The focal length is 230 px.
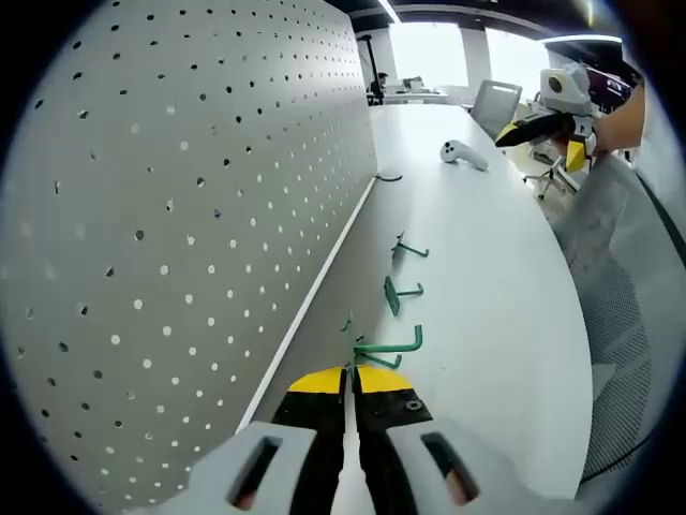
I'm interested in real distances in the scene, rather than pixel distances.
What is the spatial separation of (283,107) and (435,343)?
0.265m

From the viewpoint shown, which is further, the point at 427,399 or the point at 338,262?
the point at 338,262

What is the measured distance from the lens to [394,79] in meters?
2.858

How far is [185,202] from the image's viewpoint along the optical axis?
10.7 centimetres

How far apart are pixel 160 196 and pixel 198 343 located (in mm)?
97

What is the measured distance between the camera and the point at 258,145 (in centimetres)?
15.4

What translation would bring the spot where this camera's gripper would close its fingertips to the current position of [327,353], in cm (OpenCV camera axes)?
(-1.6, 4.0, 8.8)

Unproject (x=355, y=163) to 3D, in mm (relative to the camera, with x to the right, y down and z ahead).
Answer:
(15, -163, 352)

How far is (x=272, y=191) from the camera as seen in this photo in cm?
18.1

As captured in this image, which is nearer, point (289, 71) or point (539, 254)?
point (289, 71)

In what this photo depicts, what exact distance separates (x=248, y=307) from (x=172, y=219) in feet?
0.313

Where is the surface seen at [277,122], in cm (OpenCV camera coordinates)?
(-6.1, -12.2, 16.6)

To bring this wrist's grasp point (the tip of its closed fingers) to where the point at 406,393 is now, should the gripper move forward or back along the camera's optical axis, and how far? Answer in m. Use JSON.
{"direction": "back", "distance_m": 0.050}

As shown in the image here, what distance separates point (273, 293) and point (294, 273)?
0.118 feet

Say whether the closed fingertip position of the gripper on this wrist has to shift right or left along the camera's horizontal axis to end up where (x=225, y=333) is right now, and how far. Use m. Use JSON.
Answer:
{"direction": "left", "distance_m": 0.088}

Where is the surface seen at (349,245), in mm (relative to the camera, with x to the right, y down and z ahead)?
(6, -24, 325)

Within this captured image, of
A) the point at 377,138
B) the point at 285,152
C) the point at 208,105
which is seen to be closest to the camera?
the point at 208,105

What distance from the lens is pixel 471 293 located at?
0.228 meters

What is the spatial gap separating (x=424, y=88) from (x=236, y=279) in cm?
399.1

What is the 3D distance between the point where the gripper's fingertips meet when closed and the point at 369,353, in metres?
0.092

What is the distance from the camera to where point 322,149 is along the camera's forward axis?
0.805 feet

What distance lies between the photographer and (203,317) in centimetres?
12.8

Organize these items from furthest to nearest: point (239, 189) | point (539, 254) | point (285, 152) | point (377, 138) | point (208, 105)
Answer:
1. point (377, 138)
2. point (539, 254)
3. point (285, 152)
4. point (239, 189)
5. point (208, 105)

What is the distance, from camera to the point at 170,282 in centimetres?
10.3

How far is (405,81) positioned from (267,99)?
399.8 centimetres

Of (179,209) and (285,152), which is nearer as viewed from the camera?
(179,209)

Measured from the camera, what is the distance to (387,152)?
589 mm
